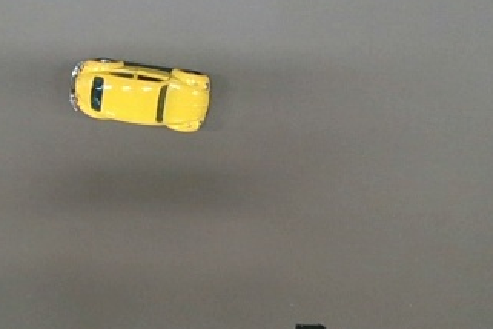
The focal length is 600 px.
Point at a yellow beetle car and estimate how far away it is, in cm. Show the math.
Pixel: (111, 89)
Edge pixels: (72, 86), (207, 103)
Size in pixels = sqrt((207 - 72)**2 + (103 - 86)**2) = 136 px
True size ~ 10.5 cm
Distance = focal length * true size / size in pixels = 600 * 10.5 / 136 = 46.3 cm
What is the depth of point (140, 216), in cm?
50.9
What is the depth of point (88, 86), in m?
0.453
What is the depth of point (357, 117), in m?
0.484
